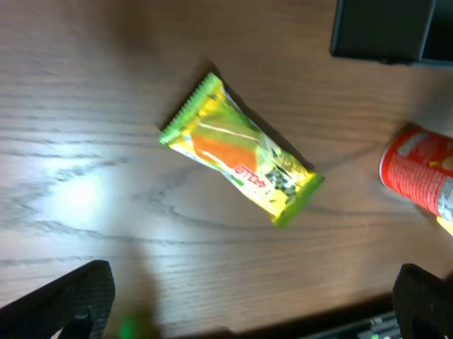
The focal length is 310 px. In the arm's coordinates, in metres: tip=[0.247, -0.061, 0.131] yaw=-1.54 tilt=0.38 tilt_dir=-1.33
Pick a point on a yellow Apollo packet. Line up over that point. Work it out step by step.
Yellow Apollo packet: at (212, 133)
Spot straight below the gripper: (180, 153)
Gap right in the picture ≈ 0.021 m
Gap up in the picture ≈ 0.013 m
Picture right, in the arm's axes = (cos(yaw), sin(yaw)) = (cos(-1.54), sin(-1.54)) = (0.031, -1.000)
Picture up, in the arm's axes = (-sin(yaw), cos(yaw)) = (1.000, 0.031)
Move = gap right · picture right + gap up · picture up = 0.021 · (0.031, -1.000) + 0.013 · (1.000, 0.031) = (0.014, -0.021) m
Goal = tip + move = (0.247, -0.061) + (0.014, -0.021) = (0.261, -0.082) m
Distance to move = √(0.014² + (-0.021)²) = 0.025 m
Lined up before moving (within 0.02 m)? 0.025 ≥ 0.02, so no
